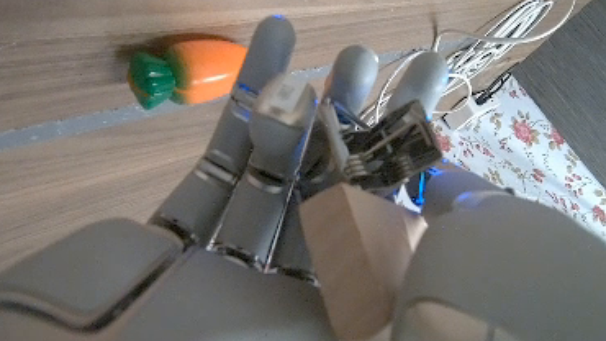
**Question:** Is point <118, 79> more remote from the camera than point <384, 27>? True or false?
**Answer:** false

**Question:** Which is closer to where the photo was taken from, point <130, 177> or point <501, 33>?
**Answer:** point <130, 177>

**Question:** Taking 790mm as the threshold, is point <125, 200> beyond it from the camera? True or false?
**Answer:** false

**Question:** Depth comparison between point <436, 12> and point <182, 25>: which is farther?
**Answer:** point <436, 12>

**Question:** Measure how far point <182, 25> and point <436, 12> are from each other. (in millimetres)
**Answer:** 304

